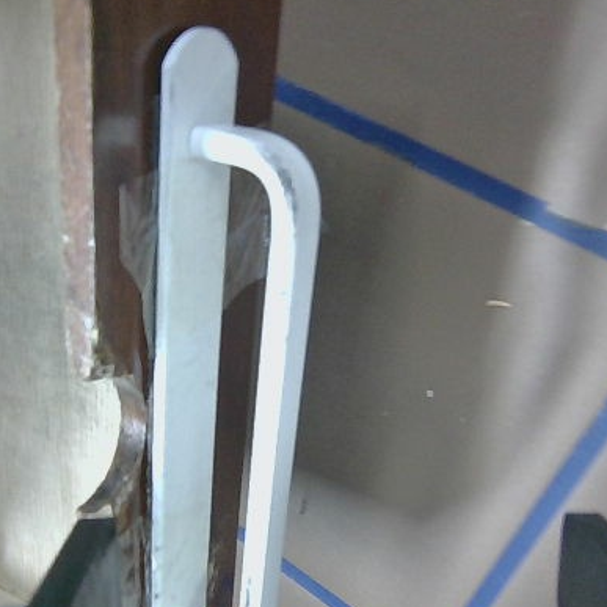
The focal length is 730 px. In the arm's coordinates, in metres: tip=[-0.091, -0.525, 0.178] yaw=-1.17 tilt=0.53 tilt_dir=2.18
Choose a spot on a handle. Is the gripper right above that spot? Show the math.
Handle: at (203, 141)
Going straight down, the gripper lands at: (530, 329)
Error right in the image ≈ -0.043 m
Error up in the image ≈ 0.080 m
Image right, in the arm's axes = (cos(yaw), sin(yaw)) = (cos(-1.17), sin(-1.17)) = (0.390, -0.921)
Image up, in the arm's axes = (-sin(yaw), cos(yaw)) = (0.921, 0.390)
Move = error right * image right + error up * image up = -0.043 * (0.390, -0.921) + 0.080 * (0.921, 0.390) = (0.057, 0.071) m
Goal = tip + move = (-0.091, -0.525) + (0.057, 0.071) = (-0.034, -0.454) m
Length of the move = sqrt(0.057^2 + 0.071^2) = 0.091 m
Lined up (within 0.02 m)? 0.091 >= 0.02, so no
